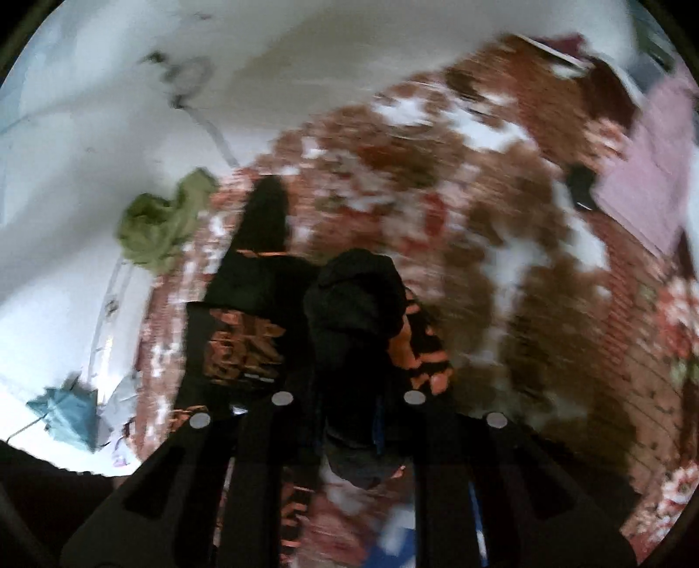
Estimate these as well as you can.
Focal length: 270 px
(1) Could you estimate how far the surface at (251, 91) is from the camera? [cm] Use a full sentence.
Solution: From where the picture was taken, the surface at (251, 91) is about 60 centimeters away.
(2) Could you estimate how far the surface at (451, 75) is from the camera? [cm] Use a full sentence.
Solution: From where the picture was taken, the surface at (451, 75) is about 44 centimeters away.
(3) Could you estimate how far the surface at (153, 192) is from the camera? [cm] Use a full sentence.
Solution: From where the picture was taken, the surface at (153, 192) is about 109 centimeters away.
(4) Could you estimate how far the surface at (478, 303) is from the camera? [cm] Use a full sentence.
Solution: From where the picture was taken, the surface at (478, 303) is about 36 centimeters away.
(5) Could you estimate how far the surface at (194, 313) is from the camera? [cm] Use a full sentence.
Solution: From where the picture was taken, the surface at (194, 313) is about 66 centimeters away.
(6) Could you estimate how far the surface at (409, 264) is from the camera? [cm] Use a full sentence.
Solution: From where the picture was taken, the surface at (409, 264) is about 44 centimeters away.
